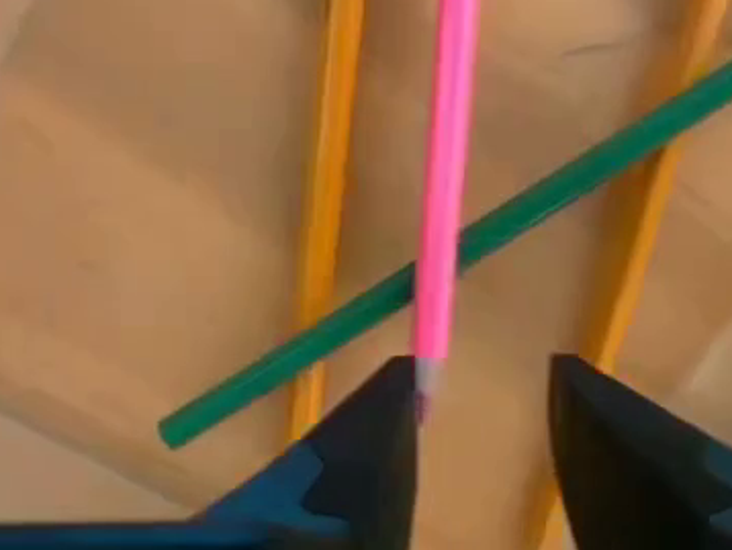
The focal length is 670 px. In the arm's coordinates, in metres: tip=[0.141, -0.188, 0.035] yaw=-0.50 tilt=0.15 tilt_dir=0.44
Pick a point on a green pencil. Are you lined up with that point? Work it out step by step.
Green pencil: pixel (577, 176)
Spot straight below the gripper: (454, 300)
Gap right in the picture ≈ 0.026 m
Gap up in the picture ≈ 0.029 m
Picture right, in the arm's axes = (cos(yaw), sin(yaw)) = (cos(-0.50), sin(-0.50)) = (0.878, -0.479)
Picture up, in the arm's axes = (-sin(yaw), cos(yaw)) = (0.479, 0.878)
Move = gap right × picture right + gap up × picture up = 0.026 × (0.878, -0.479) + 0.029 × (0.479, 0.878) = (0.037, 0.013) m
New position = tip + move = (0.141, -0.188) + (0.037, 0.013) = (0.178, -0.175) m
Length of the move = √(0.037² + 0.013²) = 0.039 m
Lined up (within 0.02 m)? 0.039 ≥ 0.02, so no
